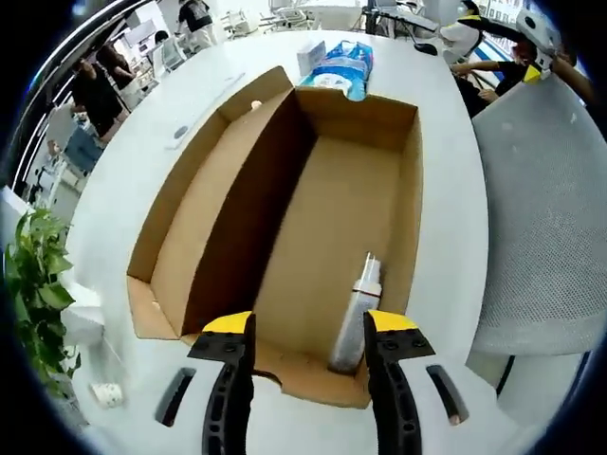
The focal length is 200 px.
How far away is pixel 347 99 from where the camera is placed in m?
0.196

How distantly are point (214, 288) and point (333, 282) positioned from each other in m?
0.121

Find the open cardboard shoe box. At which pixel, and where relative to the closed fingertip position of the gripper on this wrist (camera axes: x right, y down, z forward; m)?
[285, 204], offset (-0.029, -0.077, 0.120)

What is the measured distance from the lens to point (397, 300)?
0.130 m

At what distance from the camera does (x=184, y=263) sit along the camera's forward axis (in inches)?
5.95

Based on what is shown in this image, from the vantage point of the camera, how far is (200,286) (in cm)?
14.2

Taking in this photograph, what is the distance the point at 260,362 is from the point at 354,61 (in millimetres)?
486

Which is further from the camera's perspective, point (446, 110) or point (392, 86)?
point (392, 86)

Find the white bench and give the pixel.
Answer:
[123,170]

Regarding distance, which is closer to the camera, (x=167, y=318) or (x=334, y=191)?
(x=167, y=318)

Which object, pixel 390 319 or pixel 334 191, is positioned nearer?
pixel 390 319

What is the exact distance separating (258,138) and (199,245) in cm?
11.2

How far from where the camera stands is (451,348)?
0.537 ft

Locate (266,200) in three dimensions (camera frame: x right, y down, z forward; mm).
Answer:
(-49, -28, 218)

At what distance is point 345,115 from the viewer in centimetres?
22.2

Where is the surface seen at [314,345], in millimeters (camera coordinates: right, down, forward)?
(4, 127, 186)

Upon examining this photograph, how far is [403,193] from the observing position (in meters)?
0.200

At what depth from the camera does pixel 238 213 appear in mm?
175

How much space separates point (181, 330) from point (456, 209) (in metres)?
0.338
